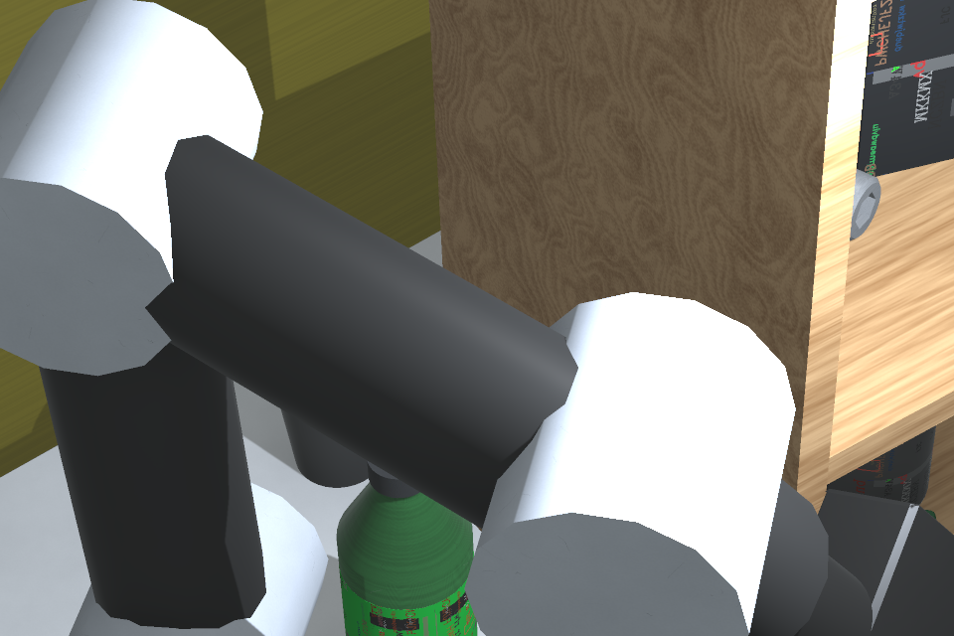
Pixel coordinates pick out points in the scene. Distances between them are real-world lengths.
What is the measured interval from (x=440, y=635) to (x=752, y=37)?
41.2 centimetres

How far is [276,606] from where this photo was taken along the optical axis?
1168mm

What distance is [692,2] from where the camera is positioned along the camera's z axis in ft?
3.37

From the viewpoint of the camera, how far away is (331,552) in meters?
1.45

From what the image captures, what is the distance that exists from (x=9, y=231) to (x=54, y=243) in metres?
0.02

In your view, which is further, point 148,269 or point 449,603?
point 449,603

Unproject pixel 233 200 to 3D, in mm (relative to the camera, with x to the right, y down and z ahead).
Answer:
(-87, -42, 962)

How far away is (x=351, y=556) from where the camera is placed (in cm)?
127.5

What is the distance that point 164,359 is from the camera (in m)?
1.03

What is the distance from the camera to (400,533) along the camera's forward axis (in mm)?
1260

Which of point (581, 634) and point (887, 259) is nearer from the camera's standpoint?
point (581, 634)

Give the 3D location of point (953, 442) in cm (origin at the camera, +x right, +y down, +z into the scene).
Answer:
(25.9, 6.8, 147.0)

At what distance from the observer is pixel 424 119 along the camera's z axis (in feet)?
6.18

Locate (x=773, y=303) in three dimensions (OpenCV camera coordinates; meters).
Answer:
(0.118, -0.006, 1.071)

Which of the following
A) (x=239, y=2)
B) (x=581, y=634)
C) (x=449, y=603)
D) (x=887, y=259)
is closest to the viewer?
(x=581, y=634)

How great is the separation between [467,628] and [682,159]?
32.6cm

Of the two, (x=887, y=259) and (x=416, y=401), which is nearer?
(x=416, y=401)

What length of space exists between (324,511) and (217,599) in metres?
0.34

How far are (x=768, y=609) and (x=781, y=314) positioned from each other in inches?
6.41

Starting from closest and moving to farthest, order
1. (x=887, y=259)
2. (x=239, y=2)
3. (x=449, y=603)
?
(x=887, y=259)
(x=449, y=603)
(x=239, y=2)

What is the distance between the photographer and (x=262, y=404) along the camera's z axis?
5.013 feet

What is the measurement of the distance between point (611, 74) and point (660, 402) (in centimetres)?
24.0

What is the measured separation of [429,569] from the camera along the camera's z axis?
4.158ft
